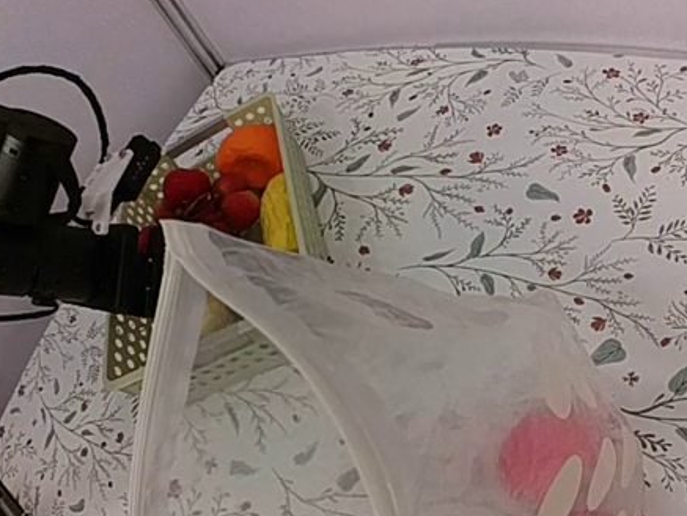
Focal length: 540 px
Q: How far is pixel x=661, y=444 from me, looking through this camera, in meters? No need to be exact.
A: About 0.29 meters
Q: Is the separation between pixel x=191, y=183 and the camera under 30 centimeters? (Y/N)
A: N
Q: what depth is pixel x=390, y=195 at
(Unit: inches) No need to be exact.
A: About 20 inches
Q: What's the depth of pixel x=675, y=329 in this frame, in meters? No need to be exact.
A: About 0.33 meters
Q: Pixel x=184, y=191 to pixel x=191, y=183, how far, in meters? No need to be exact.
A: About 0.01 meters
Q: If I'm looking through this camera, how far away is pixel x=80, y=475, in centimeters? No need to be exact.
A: About 49 centimeters
